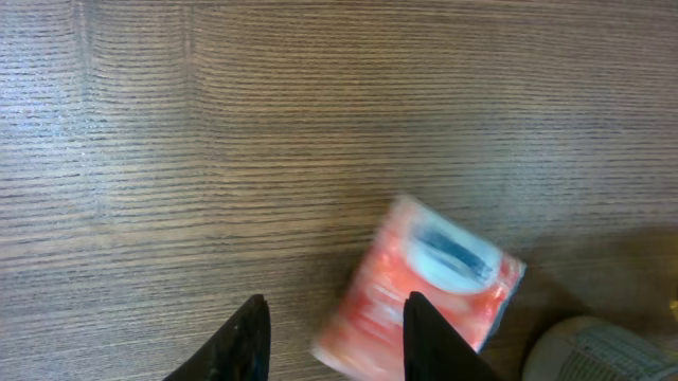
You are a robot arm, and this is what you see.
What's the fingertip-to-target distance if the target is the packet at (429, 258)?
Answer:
6.1 centimetres
